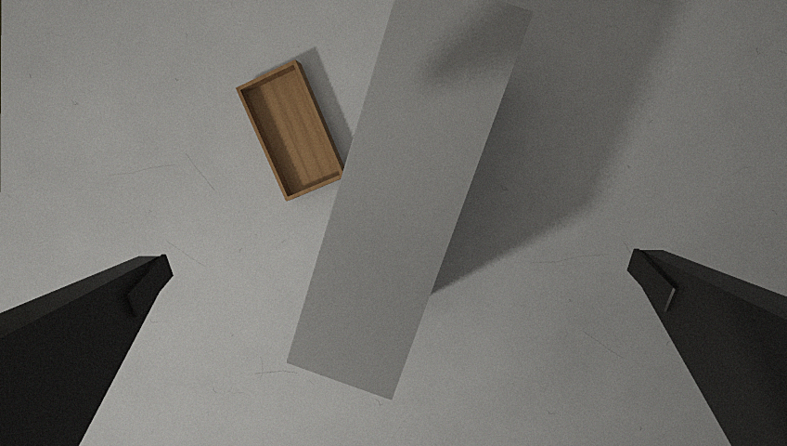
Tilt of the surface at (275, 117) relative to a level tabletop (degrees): 0
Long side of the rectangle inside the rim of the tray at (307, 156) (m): 0.062
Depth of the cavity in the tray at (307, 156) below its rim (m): 0.008
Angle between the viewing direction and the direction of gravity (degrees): 11
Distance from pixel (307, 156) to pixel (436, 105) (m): 0.113
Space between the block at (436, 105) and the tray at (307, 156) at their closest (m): 0.014
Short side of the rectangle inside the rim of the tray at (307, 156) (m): 0.032
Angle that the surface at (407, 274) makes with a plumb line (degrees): 90
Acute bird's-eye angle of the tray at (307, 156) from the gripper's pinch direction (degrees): 69
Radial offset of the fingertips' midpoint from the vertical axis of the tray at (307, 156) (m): 0.077
